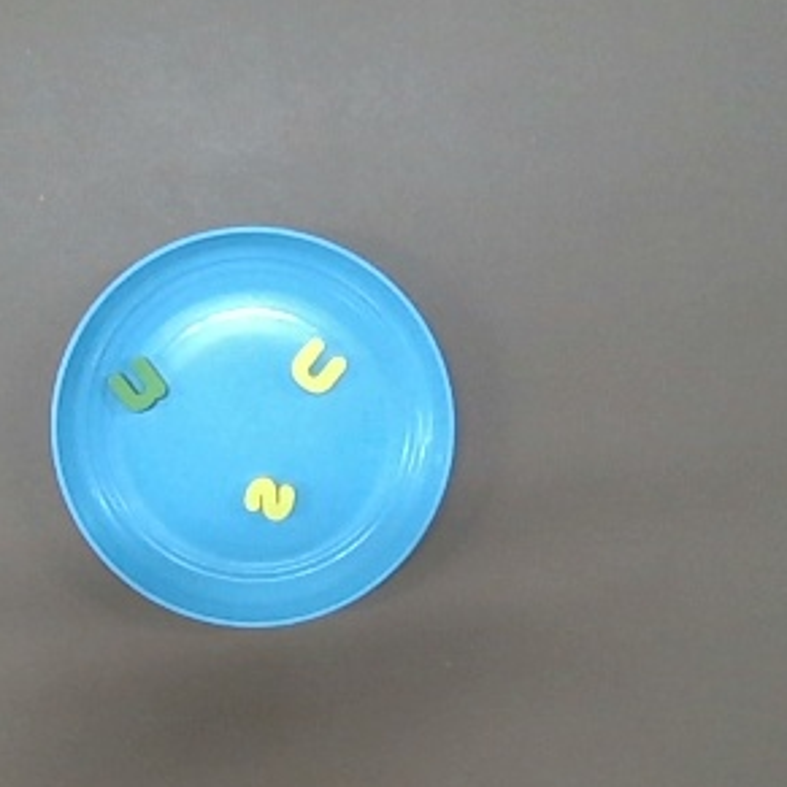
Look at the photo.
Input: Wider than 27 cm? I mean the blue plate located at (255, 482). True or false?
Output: false
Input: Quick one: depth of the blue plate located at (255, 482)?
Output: The camera depth at the blue plate located at (255, 482) is 53.3 cm.
